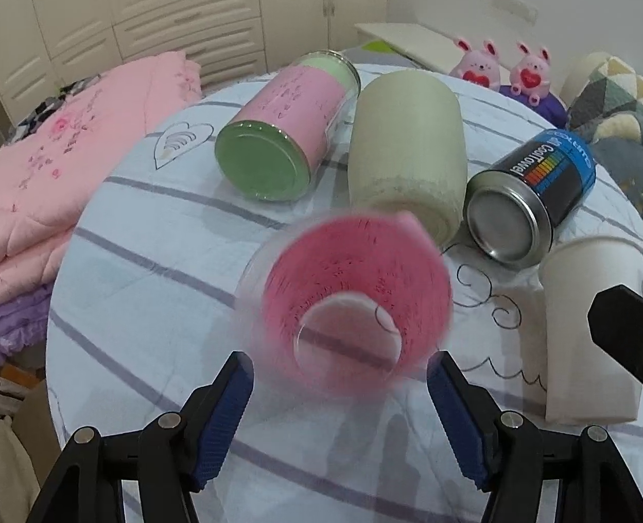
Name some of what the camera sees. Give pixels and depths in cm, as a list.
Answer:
- cream cup [407,152]: 15.1 cm
- blue-black can [531,198]: 13.5 cm
- round striped cloth-covered table [150,296]: 17.3 cm
- pink liner [353,304]: 16.8 cm
- pink-and-green jar [283,141]: 16.7 cm

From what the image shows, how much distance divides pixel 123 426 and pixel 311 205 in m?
0.179

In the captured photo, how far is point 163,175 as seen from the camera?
23.5 centimetres

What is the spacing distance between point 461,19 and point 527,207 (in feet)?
5.174

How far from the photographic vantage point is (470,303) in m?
0.164

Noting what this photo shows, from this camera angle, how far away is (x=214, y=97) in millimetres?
310

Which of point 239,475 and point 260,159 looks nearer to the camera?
point 239,475

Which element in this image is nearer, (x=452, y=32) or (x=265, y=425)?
(x=265, y=425)

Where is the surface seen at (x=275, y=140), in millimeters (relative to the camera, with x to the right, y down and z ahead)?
(-26, -67, 167)

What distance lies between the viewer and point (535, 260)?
15.3 cm

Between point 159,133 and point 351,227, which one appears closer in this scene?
point 351,227

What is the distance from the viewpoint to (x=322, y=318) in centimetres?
16.4

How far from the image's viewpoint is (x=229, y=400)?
9.0 centimetres

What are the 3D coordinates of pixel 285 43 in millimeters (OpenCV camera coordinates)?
(-226, -1270, 1527)

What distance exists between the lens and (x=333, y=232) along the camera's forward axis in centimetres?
10.9

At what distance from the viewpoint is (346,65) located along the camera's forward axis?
0.738 feet

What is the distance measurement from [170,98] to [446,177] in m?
0.891

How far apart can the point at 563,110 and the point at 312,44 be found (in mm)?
1498
